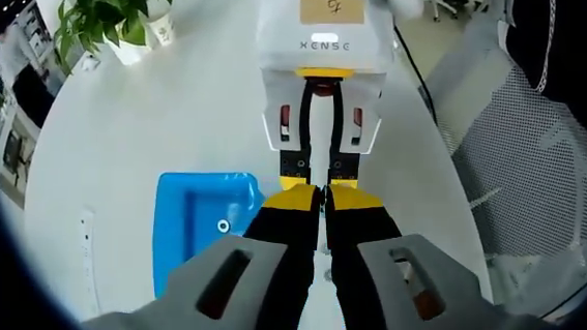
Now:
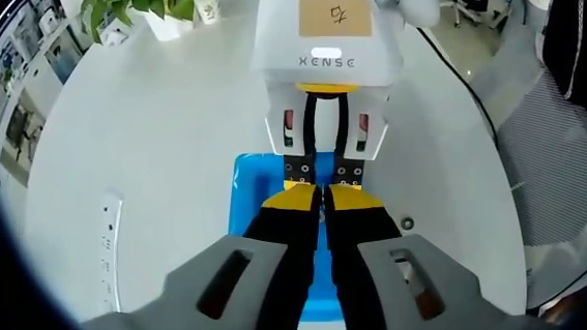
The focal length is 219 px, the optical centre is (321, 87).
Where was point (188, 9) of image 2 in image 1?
[140, 36]
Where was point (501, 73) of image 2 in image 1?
[457, 74]
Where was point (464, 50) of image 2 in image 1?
[445, 44]
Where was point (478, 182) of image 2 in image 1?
[423, 203]
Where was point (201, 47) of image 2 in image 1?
[156, 69]
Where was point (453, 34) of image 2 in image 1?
[433, 29]
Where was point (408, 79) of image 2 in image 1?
hidden
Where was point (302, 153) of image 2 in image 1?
moved
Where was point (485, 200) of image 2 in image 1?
[431, 223]
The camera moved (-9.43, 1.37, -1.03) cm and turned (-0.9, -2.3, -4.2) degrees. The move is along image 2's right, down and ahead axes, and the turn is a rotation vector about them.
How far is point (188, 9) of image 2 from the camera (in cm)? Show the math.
Match in image 1: (140, 36)
Lens distortion: too large to triangulate
Depth by eye ≈ 36.0 cm
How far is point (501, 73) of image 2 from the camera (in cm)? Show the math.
Match in image 1: (457, 74)
Lens distortion: too large to triangulate
Depth by eye ≈ 27.6 cm
